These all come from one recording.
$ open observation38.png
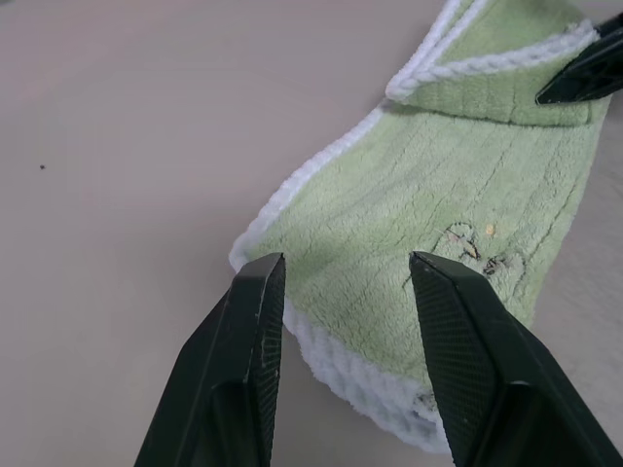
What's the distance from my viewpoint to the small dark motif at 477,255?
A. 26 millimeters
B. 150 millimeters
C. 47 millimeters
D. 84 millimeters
B.
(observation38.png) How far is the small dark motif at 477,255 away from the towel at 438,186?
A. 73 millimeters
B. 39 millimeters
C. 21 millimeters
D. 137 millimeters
B.
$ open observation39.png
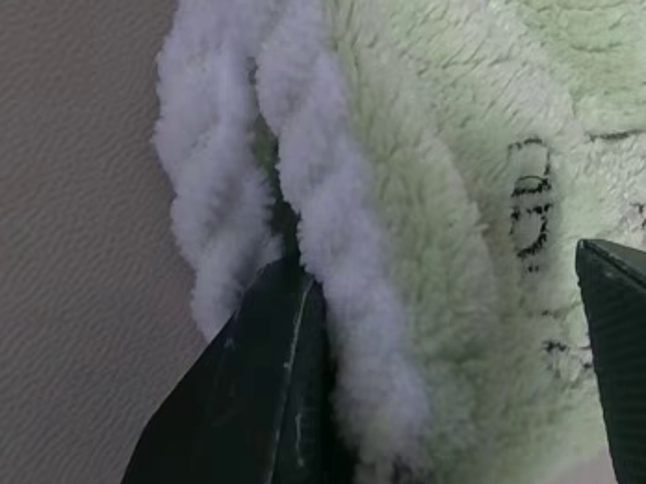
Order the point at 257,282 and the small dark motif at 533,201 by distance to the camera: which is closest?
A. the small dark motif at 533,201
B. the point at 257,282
B.
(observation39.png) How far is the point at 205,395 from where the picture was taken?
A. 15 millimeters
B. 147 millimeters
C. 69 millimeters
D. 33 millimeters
C.
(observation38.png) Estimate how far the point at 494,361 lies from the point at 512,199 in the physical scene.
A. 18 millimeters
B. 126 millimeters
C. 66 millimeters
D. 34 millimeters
B.
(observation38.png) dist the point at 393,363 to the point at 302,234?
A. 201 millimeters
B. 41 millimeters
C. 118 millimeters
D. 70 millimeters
D.
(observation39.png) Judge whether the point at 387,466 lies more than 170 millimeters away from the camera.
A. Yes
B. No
B.
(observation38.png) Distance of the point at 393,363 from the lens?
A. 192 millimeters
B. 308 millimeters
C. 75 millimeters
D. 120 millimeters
D.
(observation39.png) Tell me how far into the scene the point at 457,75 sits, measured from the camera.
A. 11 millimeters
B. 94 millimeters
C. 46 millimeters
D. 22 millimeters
B.
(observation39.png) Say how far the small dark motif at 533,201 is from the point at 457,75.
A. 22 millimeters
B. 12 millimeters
A.
